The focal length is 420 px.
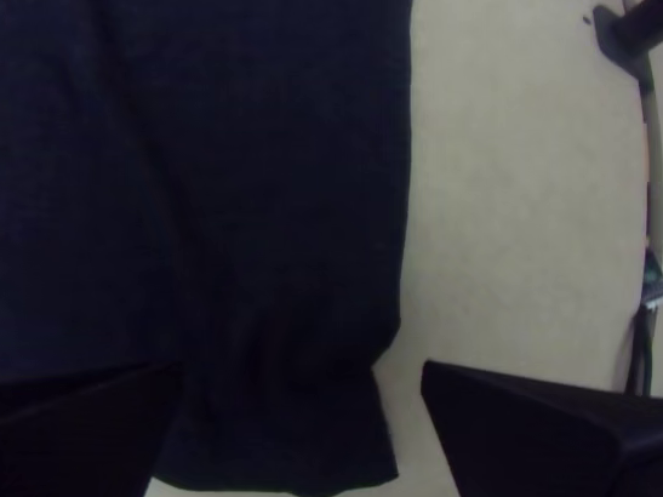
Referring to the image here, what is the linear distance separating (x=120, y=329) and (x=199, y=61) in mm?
114

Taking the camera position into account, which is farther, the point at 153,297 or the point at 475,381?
the point at 153,297

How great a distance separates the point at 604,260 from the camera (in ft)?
0.590

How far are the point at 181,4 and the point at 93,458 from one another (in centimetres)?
18.4

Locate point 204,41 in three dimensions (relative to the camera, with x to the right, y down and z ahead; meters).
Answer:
(-0.054, -0.090, 0.160)

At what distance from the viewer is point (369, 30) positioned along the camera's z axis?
0.564 feet

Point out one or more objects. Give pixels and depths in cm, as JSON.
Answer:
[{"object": "hem", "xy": [295, 464], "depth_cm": 14.7}]

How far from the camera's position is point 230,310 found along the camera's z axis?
150 mm

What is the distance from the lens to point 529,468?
5.9 centimetres

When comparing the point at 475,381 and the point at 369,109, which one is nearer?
the point at 475,381

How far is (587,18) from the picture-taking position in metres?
0.201

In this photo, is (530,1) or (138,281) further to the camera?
(530,1)

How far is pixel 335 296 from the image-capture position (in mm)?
157

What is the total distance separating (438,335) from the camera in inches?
6.35

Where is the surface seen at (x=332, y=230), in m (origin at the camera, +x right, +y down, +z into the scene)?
(0.000, -0.007, 0.159)

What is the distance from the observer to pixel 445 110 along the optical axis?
173 mm

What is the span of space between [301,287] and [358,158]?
0.056m

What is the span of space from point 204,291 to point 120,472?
0.087 meters
